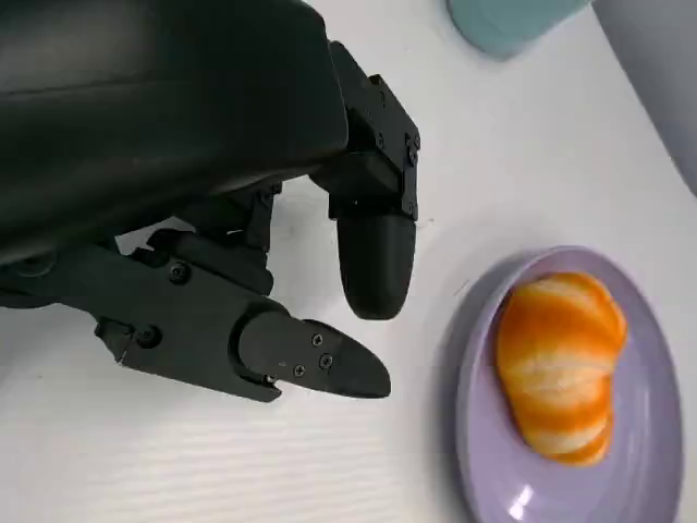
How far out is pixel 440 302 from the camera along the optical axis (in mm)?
233

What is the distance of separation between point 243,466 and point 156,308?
0.117 m

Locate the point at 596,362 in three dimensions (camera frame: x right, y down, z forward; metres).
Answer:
(0.123, 0.051, 0.217)

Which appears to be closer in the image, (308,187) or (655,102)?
(308,187)

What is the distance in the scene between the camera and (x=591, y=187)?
31.9 centimetres

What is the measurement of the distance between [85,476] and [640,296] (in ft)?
1.036

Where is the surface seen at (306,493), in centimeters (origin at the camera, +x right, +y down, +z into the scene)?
(-2.0, 9.8, 18.2)

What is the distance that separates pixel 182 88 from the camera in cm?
6.2

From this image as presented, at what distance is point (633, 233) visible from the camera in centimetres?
33.9

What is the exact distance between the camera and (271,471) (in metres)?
0.176

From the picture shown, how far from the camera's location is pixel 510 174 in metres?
0.275

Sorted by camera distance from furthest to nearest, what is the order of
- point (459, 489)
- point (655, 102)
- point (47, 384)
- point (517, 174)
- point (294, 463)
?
point (655, 102)
point (517, 174)
point (459, 489)
point (294, 463)
point (47, 384)

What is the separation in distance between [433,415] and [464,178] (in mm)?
136

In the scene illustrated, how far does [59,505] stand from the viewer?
0.141m

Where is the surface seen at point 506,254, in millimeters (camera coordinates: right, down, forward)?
(94, -5, 263)

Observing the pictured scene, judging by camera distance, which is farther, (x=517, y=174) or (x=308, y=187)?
(x=517, y=174)

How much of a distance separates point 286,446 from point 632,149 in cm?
36.0

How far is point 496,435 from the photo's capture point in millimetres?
232

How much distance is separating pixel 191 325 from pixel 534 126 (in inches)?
11.11

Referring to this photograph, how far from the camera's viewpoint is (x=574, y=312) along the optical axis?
0.222 metres

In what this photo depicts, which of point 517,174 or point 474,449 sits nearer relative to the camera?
point 474,449

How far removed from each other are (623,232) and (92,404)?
36.1 cm

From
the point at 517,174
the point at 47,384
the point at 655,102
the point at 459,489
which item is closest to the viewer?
the point at 47,384
